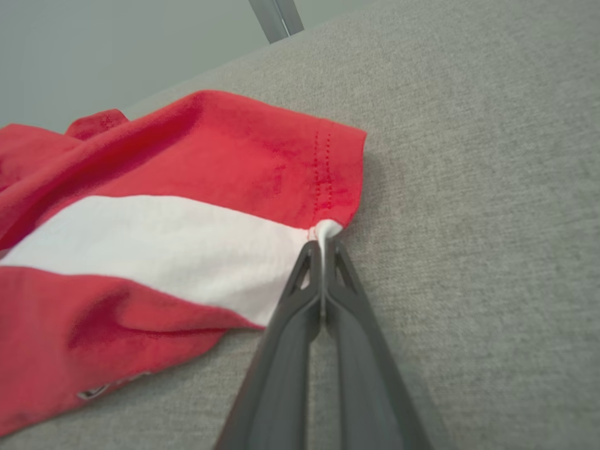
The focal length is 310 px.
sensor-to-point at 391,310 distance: 95 millimeters
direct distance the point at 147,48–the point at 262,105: 638 millimeters
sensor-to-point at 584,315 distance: 75 millimeters
